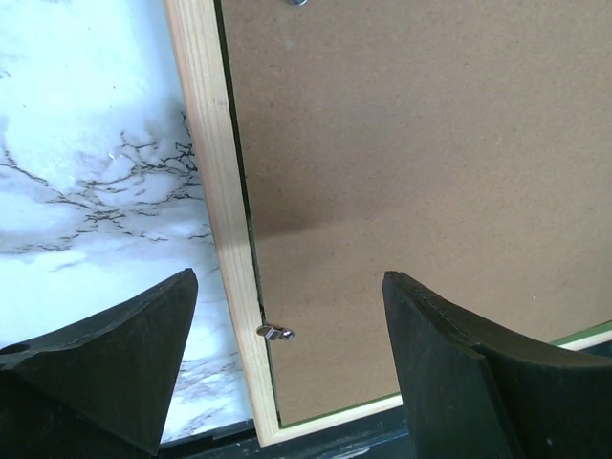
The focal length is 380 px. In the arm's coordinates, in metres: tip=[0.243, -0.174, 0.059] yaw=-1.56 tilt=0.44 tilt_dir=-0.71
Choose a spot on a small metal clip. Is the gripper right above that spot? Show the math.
Small metal clip: pixel (273, 334)
Going straight down, the gripper lands at: (275, 242)
Error right in the picture: about -0.005 m
Error up in the picture: about -0.057 m
Picture right, in the arm's axes = (cos(yaw), sin(yaw)) = (cos(-1.56), sin(-1.56)) = (0.011, -1.000)
Picture up, in the arm's axes = (-sin(yaw), cos(yaw)) = (1.000, 0.011)
Move = error right * picture right + error up * picture up = -0.005 * (0.011, -1.000) + (-0.057) * (1.000, 0.011) = (-0.057, 0.004) m
New position = tip + move = (0.243, -0.174) + (-0.057, 0.004) = (0.186, -0.170) m
Distance to move = sqrt((-0.057)^2 + 0.004^2) = 0.057 m
Lined up (within 0.02 m)? 0.057 >= 0.02, so no
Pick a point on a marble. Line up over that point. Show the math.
Marble: pixel (102, 206)
Going straight down, the gripper lands at: (275, 242)
Error right in the picture: about -0.070 m
Error up in the picture: about 0.022 m
Picture right, in the arm's axes = (cos(yaw), sin(yaw)) = (cos(-1.56), sin(-1.56)) = (0.011, -1.000)
Picture up, in the arm's axes = (-sin(yaw), cos(yaw)) = (1.000, 0.011)
Move = error right * picture right + error up * picture up = -0.070 * (0.011, -1.000) + 0.022 * (1.000, 0.011) = (0.021, 0.070) m
New position = tip + move = (0.243, -0.174) + (0.021, 0.070) = (0.264, -0.104) m
Distance to move = sqrt(0.021^2 + 0.070^2) = 0.073 m
Lined up to begin with (within 0.02 m)? 0.073 >= 0.02, so no
